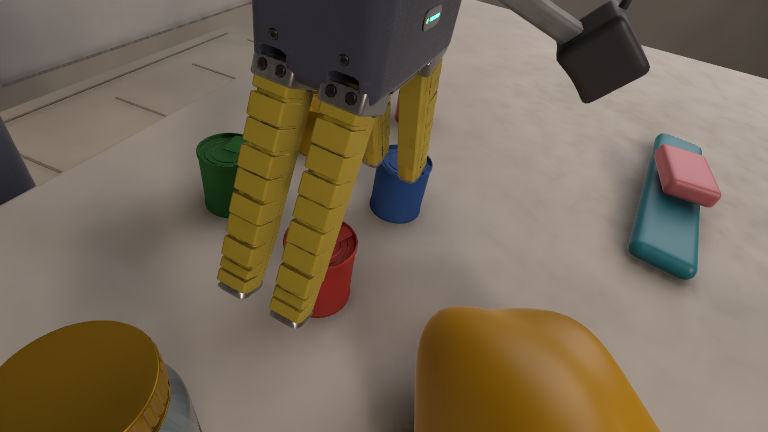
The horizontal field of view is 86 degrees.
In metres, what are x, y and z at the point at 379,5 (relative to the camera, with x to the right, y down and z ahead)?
(-0.001, -0.064, 0.124)

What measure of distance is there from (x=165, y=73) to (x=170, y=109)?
379 mm

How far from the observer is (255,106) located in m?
0.160

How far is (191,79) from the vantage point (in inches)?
83.52

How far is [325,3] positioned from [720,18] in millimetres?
2467

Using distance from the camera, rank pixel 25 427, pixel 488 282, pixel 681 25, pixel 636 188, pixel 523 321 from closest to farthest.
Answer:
pixel 25 427, pixel 523 321, pixel 488 282, pixel 636 188, pixel 681 25

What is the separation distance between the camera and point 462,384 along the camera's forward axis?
19.1 cm

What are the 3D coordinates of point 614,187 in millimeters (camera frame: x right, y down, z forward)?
(274, -34, 488)

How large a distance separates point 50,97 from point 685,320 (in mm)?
2335

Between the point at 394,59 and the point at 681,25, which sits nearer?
the point at 394,59

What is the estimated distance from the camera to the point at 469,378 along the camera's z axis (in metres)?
0.191

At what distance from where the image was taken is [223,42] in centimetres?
252.8

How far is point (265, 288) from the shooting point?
0.305 m

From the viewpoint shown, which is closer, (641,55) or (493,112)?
(641,55)

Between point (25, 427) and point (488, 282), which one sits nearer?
point (25, 427)

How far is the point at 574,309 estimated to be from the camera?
337 mm

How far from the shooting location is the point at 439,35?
0.182 m

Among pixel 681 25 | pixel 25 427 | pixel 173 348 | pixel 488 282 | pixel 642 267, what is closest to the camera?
pixel 25 427

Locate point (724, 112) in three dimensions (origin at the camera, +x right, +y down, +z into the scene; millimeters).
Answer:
(612, -186, 738)

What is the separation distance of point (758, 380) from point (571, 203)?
0.691 feet

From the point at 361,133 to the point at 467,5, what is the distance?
1012mm

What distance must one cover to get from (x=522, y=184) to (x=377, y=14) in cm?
37.3

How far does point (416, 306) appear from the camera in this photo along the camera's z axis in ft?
1.031
